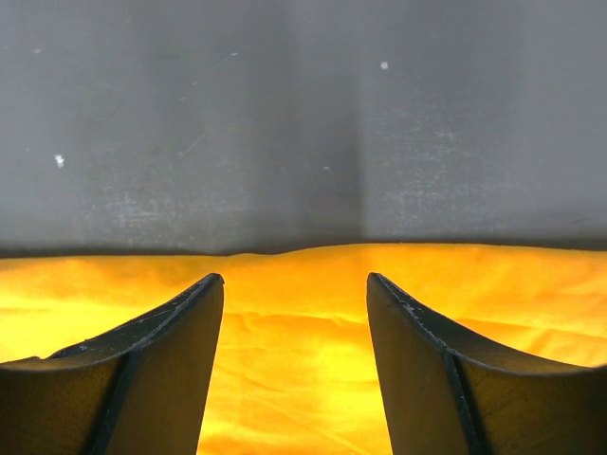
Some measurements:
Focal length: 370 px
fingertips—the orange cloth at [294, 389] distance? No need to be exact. 9cm
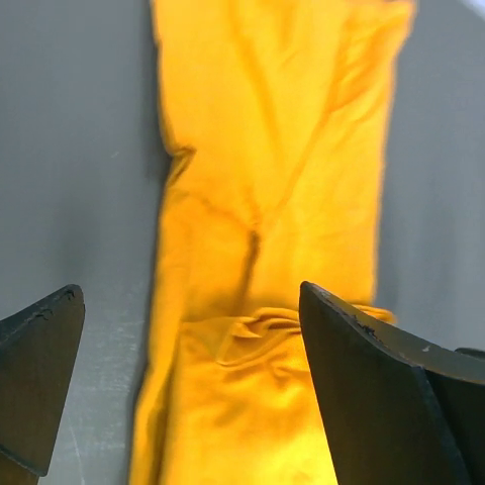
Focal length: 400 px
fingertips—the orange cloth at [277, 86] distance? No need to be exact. 18cm
